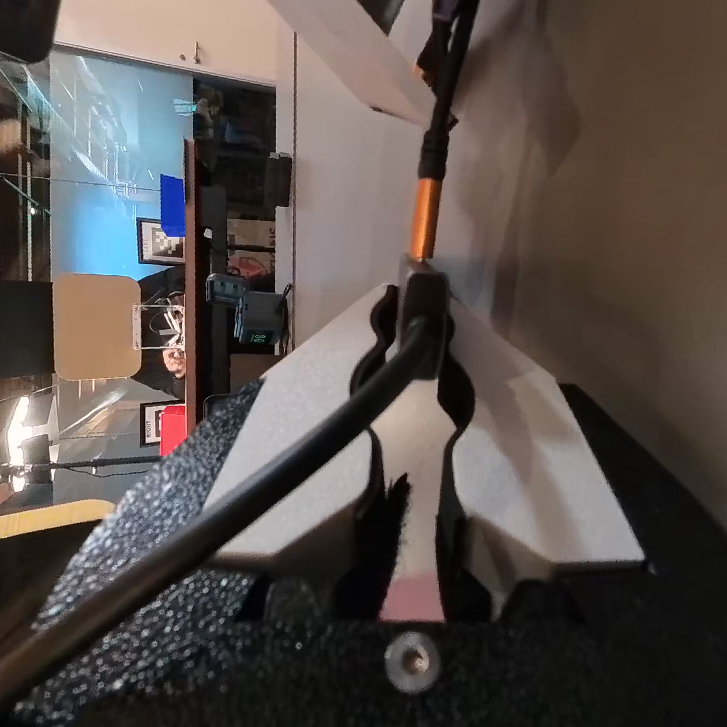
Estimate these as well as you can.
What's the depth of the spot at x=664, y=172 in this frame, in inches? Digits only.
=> 3.4
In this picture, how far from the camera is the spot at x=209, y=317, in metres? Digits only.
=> 1.768
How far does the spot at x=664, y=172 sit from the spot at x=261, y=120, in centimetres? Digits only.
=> 438.7
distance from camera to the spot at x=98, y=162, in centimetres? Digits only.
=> 357.5
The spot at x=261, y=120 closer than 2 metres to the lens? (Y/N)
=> N
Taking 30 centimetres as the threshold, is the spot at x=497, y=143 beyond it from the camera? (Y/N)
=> N
